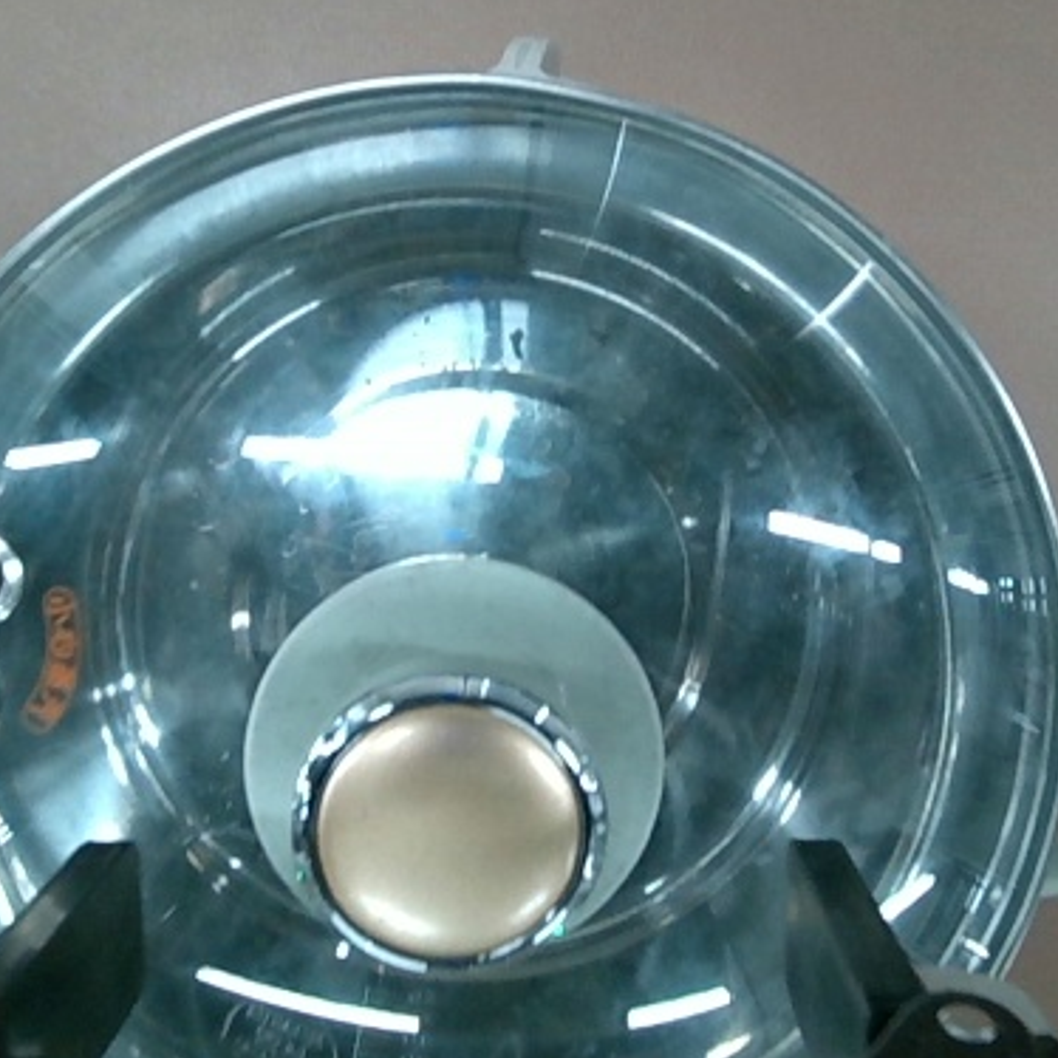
width across the tan knob	1.5in
lens-to-tan knob distance	6.1in
